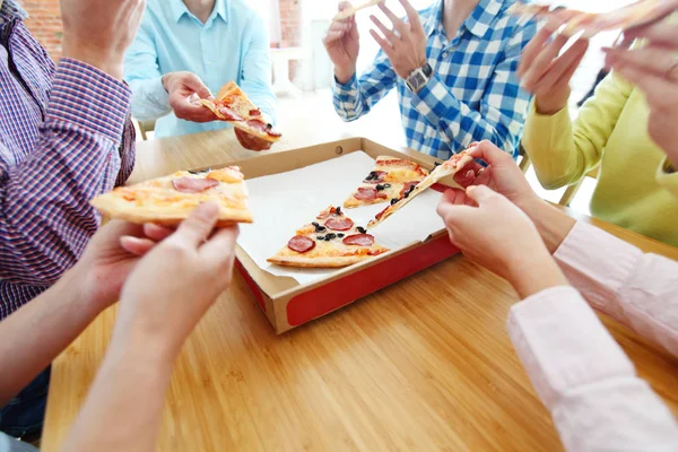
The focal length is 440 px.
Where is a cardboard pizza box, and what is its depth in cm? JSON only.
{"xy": [345, 280], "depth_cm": 65.3}
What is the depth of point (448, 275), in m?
0.760
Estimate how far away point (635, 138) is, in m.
0.932
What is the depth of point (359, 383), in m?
0.566
